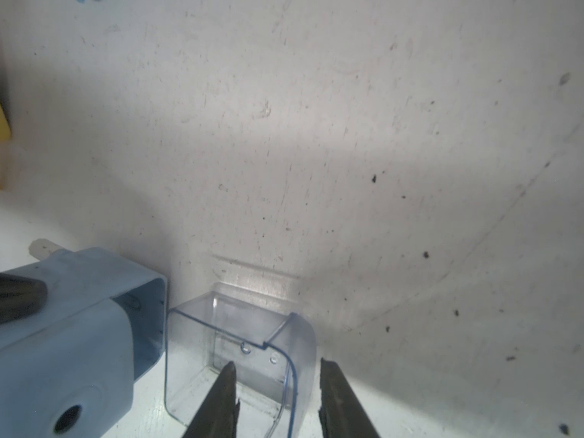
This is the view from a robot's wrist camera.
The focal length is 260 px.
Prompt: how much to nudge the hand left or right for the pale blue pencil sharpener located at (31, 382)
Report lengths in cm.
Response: That's 7.7 cm to the left.

